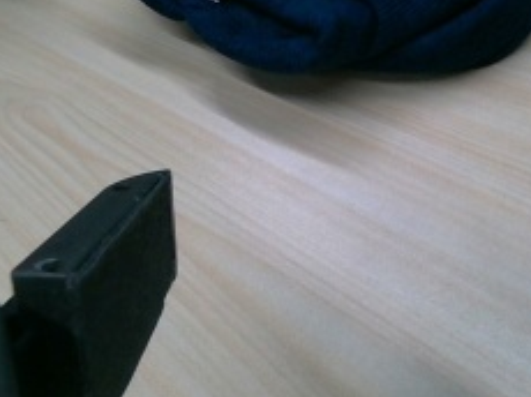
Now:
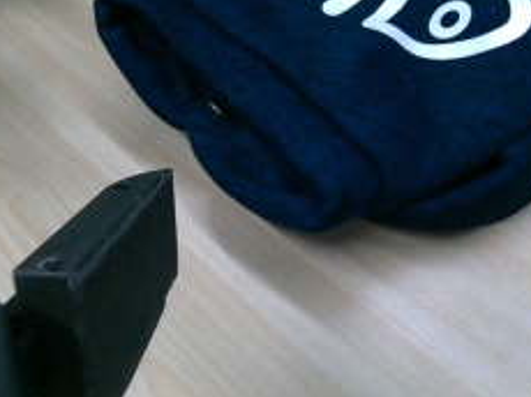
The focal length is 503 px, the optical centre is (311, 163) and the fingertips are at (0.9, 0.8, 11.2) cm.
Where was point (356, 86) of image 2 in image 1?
out of view
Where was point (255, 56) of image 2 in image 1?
out of view
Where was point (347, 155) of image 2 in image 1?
out of view
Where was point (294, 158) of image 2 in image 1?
[289, 12]
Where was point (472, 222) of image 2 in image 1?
[469, 59]
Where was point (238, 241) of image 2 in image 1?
[244, 111]
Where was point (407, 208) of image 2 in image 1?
[404, 46]
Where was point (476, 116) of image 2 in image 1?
out of view
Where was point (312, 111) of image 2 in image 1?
out of view
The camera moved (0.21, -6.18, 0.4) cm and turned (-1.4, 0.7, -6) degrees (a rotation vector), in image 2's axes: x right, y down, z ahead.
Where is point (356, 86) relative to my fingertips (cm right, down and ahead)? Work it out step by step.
Same point in image 1: out of view, so can't triangulate
Depth ≈ 20.3 cm
Right of the camera = (x − centre x) × depth / focal length = (356 − 311) × 20.3 / 503 = 1.8 cm
Down from the camera = (y − centre y) × depth / focal length = (86 − 163) × 20.3 / 503 = -3.1 cm
Offset = (right, down, depth) − fingertips = (1.8, -3.1, 20.3) − (0.9, 0.8, 11.2) = (0.9, -3.9, 9.1) cm
Is that point where the fingertips would close? no
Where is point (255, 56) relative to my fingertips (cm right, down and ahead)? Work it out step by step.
Same point in image 1: out of view, so can't triangulate
Depth ≈ 22.5 cm
Right of the camera = (x − centre x) × depth / focal length = (255 − 311) × 22.5 / 503 = -2.5 cm
Down from the camera = (y − centre y) × depth / focal length = (56 − 163) × 22.5 / 503 = -4.8 cm
Offset = (right, down, depth) − fingertips = (-2.5, -4.8, 22.5) − (0.9, 0.8, 11.2) = (-3.4, -5.6, 11.3) cm
Is that point where the fingertips would close? no
